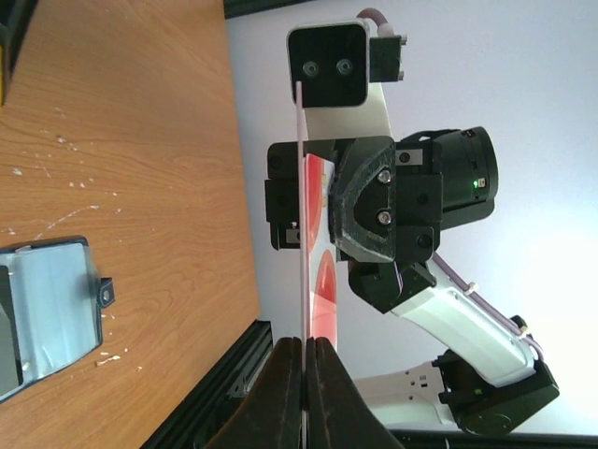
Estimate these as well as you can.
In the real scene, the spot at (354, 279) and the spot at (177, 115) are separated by 386 millimetres, point to point.
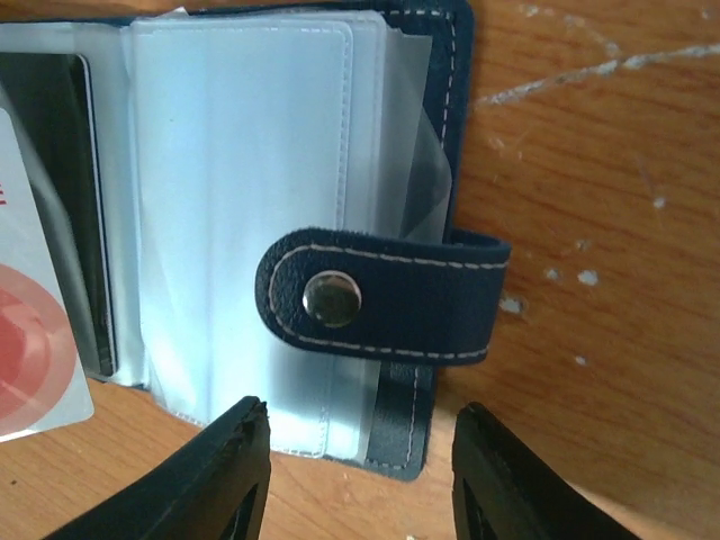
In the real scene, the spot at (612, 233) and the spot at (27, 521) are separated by 250 millimetres, point to point.
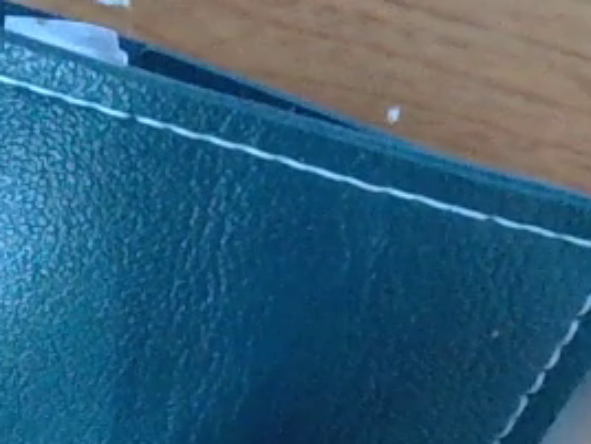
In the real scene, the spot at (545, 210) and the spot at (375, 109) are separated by 29 millimetres, point to point.
